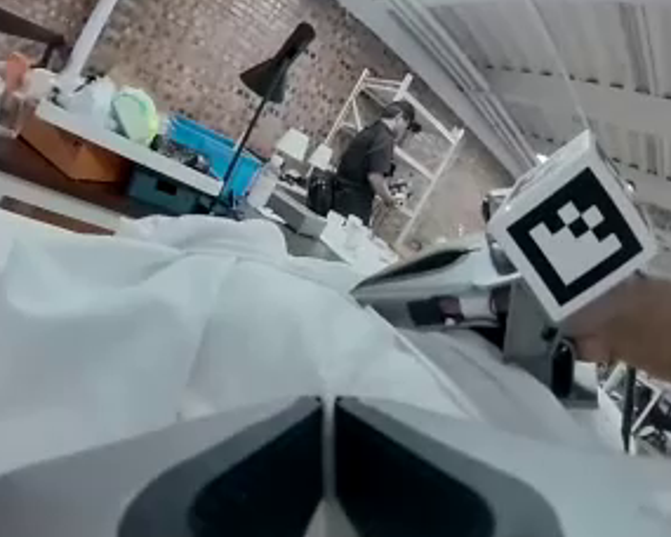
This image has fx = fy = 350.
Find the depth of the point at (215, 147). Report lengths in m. 0.97 m.
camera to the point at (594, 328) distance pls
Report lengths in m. 0.19 m.
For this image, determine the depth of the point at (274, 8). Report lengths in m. 2.40 m.
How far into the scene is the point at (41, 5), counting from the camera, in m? 1.56 m.
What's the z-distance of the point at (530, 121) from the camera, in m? 4.25 m.
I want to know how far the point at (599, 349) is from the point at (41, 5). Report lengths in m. 3.10 m.
